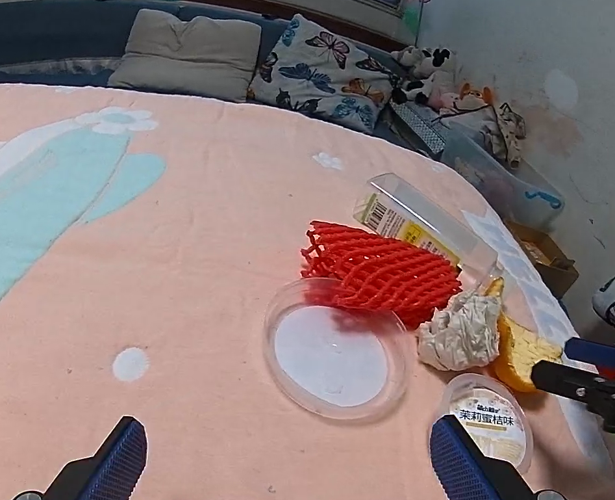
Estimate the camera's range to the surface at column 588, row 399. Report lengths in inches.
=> 6.9 in, roughly.
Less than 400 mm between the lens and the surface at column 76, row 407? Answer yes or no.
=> Yes.
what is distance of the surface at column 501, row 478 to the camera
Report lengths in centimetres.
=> Somewhere near 7.5 cm.
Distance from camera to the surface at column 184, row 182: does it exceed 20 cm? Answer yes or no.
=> Yes.
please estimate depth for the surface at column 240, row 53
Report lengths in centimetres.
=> It's roughly 162.3 cm from the lens.
